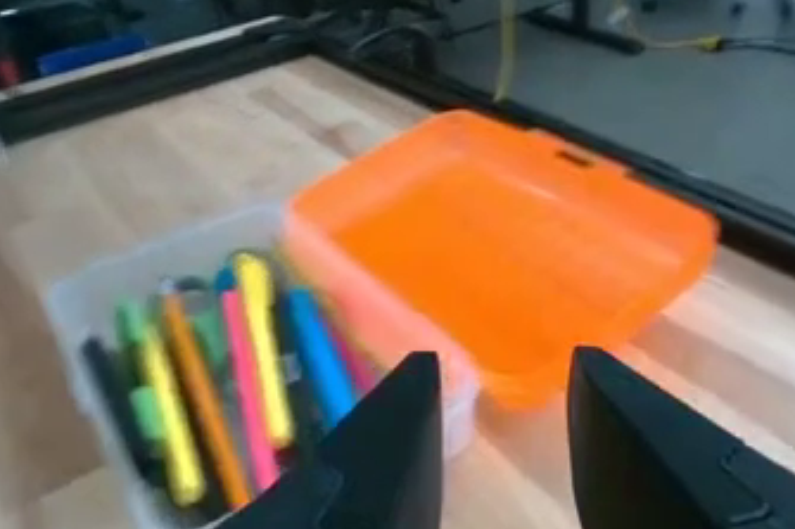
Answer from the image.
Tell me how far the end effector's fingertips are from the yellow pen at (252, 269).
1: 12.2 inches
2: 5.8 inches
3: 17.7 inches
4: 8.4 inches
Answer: 1
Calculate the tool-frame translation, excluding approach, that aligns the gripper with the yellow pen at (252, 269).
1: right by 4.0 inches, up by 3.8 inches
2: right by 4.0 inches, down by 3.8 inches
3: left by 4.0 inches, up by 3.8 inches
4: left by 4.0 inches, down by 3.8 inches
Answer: 4
